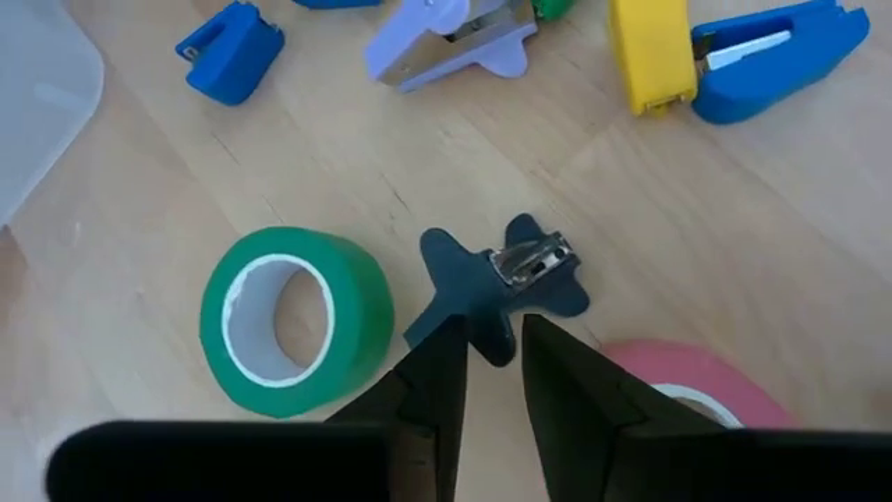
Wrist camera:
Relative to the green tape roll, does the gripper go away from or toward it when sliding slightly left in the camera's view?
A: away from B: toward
B

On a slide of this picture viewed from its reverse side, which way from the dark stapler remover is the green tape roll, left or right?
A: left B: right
B

